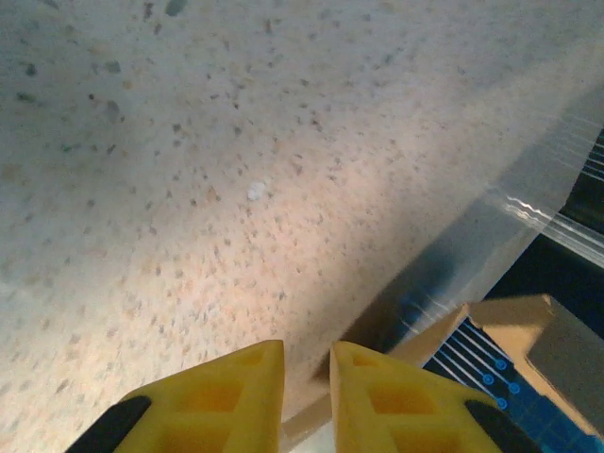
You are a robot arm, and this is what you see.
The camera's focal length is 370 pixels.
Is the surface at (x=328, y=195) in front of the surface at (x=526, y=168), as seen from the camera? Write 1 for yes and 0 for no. 1
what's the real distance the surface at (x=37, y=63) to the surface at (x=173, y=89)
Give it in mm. 29 millimetres
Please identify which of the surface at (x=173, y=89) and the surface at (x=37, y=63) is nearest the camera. the surface at (x=37, y=63)
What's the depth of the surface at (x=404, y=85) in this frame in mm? 156 millimetres
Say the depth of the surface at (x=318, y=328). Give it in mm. 244 millimetres
